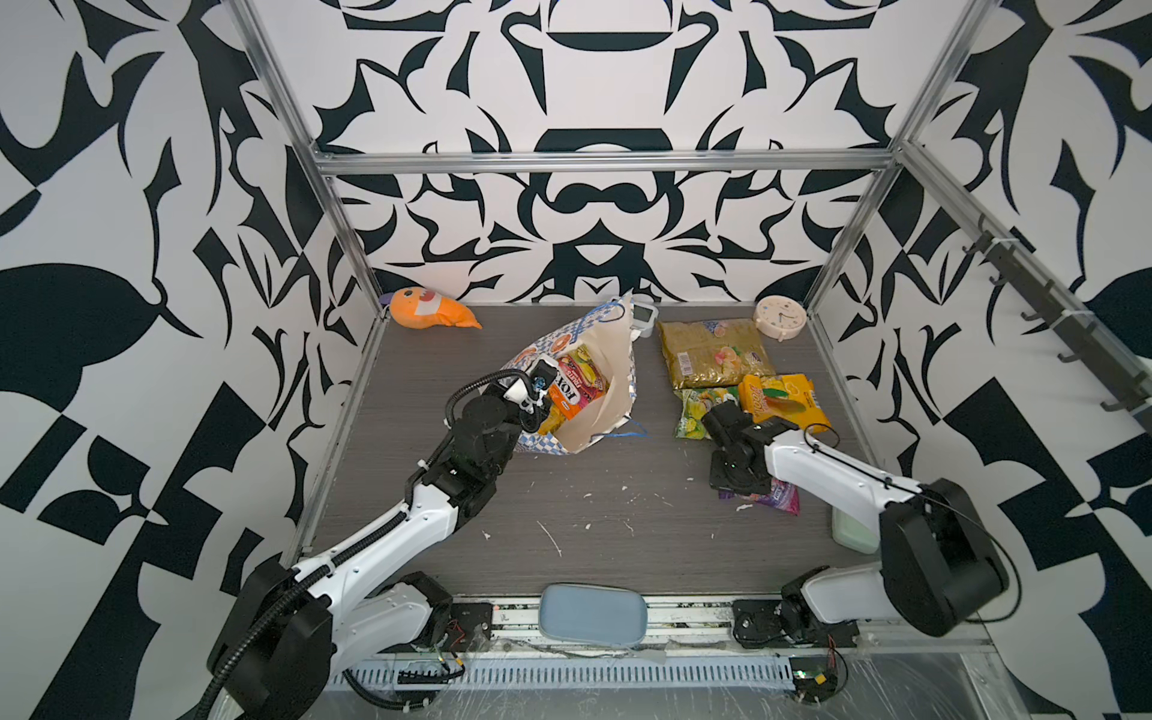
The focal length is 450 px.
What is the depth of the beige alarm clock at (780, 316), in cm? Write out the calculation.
Physical size ≈ 13.1 cm
Edges: (762, 298), (797, 334)
Size in pixels = √((797 − 762)² + (334 − 298)²) = 50 px
Distance from the camera = focal length × physical size / size in pixels = 450 × 13.1 / 50 = 117.9 cm
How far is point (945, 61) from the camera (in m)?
0.80
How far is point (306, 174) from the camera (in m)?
0.95
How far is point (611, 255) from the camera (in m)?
1.16
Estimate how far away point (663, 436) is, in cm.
98.9
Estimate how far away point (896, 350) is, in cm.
95.4
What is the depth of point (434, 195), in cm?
102.8
